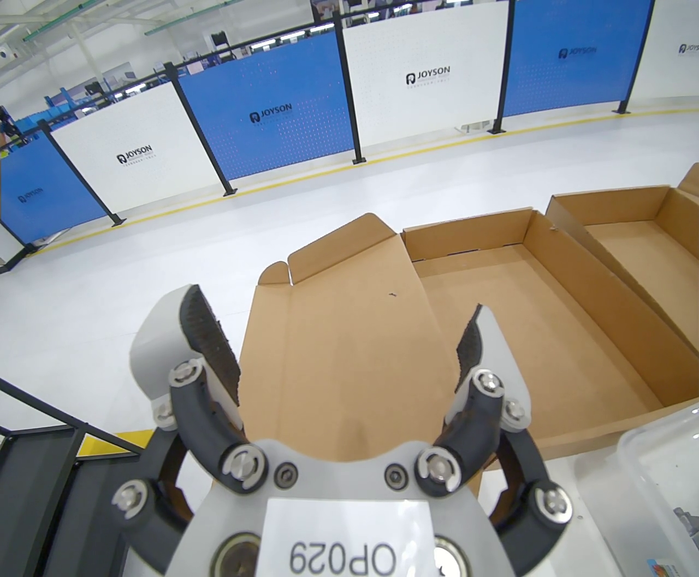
the point at x=210, y=194 depth value	2.67 metres
lens-to-point at x=523, y=74 distance	2.25 metres
spatial distance the point at x=77, y=175 to the point at x=431, y=52	3.49 metres
the point at x=77, y=175 depth estimate	2.38 metres
the point at x=354, y=470 z-depth	0.06 metres
